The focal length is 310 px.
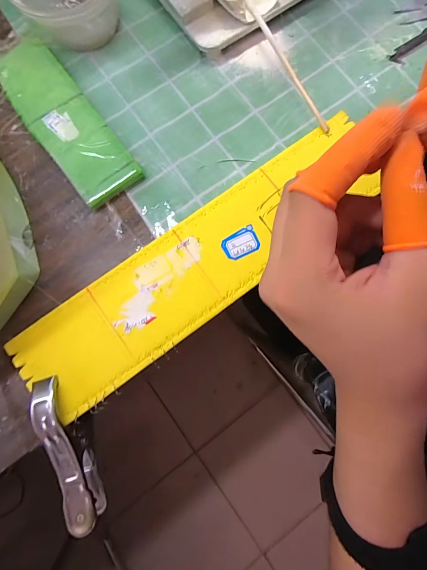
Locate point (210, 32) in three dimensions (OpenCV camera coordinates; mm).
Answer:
(-3, -233, 268)

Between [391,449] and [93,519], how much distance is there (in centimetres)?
22.3

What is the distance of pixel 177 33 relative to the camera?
0.295m

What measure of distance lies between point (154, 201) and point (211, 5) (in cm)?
18.9

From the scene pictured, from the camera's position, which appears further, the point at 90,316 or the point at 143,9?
the point at 143,9

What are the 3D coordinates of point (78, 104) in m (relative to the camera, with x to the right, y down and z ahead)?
(-0.124, -0.167, 0.281)

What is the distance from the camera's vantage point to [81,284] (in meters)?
0.273

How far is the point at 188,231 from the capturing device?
261 millimetres

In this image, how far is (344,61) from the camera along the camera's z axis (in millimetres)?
281

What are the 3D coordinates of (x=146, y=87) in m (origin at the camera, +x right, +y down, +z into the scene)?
(-0.065, -0.194, 0.292)

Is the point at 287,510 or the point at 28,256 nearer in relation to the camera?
the point at 28,256

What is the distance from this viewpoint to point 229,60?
28.9 centimetres

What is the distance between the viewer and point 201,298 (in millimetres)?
253

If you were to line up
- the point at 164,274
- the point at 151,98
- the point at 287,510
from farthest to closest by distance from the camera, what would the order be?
the point at 287,510
the point at 151,98
the point at 164,274

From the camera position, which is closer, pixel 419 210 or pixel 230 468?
pixel 419 210

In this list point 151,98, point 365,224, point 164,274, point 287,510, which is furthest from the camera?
point 287,510

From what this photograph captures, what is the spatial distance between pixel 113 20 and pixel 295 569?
1189 mm

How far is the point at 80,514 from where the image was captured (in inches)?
10.05

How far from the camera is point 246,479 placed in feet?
2.887

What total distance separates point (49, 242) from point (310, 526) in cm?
96.5

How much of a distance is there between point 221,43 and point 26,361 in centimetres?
32.2

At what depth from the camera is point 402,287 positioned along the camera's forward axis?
12.7 cm

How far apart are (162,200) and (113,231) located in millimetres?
51
